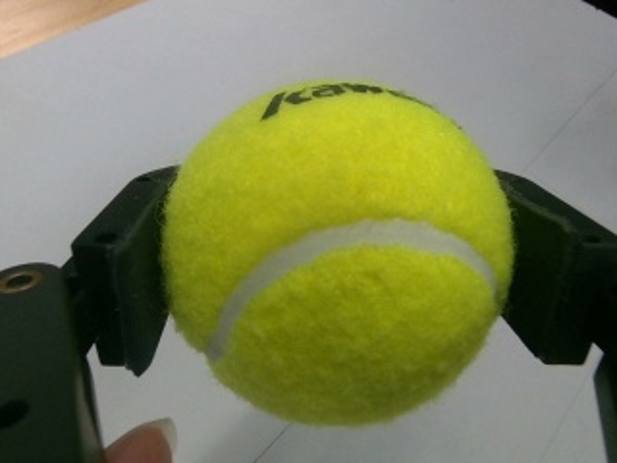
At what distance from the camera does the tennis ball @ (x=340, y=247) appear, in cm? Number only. 6.5
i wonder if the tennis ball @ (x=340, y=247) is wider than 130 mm no
